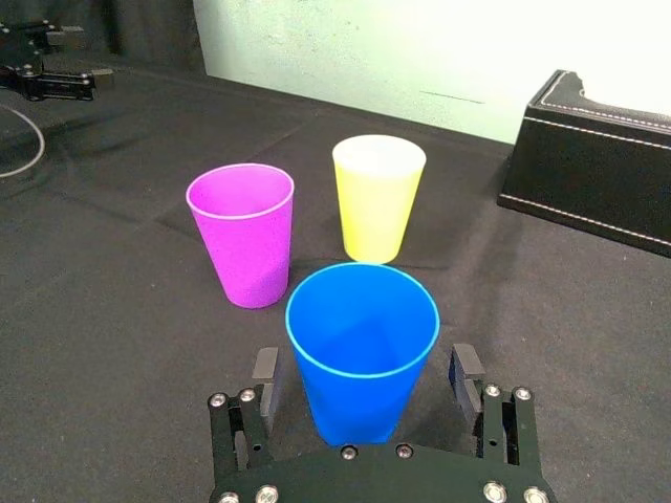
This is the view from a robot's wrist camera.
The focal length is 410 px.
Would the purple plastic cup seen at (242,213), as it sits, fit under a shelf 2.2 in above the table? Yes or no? No
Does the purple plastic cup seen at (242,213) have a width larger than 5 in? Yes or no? No
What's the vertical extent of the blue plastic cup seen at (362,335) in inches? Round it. 3
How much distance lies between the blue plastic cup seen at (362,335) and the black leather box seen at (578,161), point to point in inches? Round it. 9
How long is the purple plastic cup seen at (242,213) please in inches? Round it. 4
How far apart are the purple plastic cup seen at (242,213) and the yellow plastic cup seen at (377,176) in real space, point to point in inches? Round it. 4
